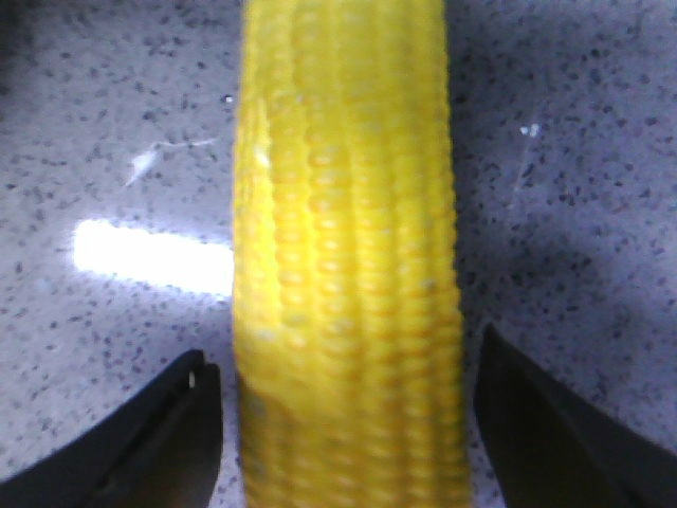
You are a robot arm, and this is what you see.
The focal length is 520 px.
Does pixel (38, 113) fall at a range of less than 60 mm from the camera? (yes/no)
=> No
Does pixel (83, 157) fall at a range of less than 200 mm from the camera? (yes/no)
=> Yes
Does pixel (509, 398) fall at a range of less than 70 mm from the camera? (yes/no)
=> No
